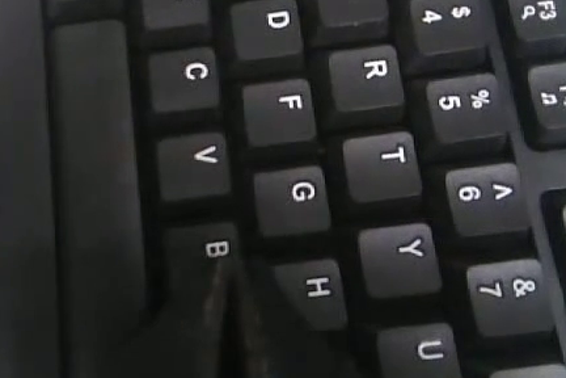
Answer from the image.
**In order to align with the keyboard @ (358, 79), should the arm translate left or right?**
right

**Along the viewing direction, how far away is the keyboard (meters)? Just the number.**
0.136

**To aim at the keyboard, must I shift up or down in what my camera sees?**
up

